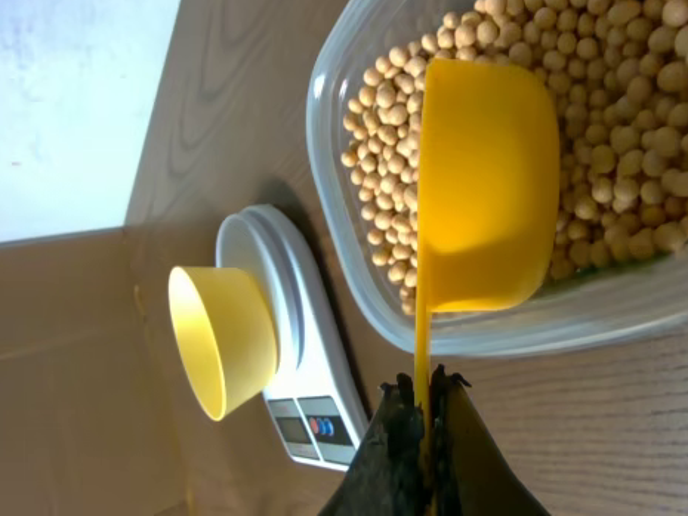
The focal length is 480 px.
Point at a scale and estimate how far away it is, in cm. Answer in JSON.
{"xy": [311, 392], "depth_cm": 36.4}
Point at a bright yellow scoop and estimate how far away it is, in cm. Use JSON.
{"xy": [488, 181], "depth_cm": 10.1}
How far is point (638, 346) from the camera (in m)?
0.18
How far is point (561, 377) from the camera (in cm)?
20.8
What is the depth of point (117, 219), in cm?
101.7
